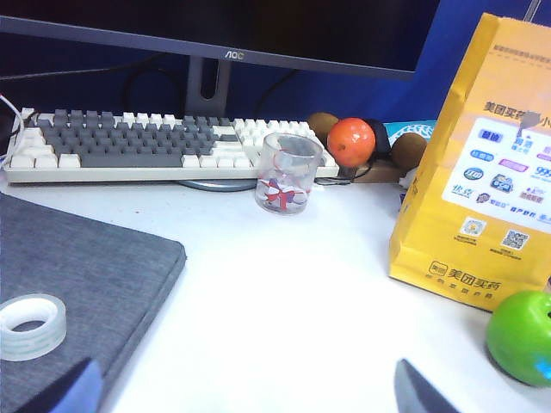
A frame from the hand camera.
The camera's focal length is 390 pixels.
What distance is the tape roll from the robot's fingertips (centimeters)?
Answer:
25.1 centimetres
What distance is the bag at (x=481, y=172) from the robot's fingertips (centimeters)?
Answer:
34.2 centimetres
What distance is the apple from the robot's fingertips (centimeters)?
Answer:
33.3 centimetres
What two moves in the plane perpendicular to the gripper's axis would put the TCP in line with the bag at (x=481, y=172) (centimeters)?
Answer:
right by 19.2 centimetres and down by 7.0 centimetres
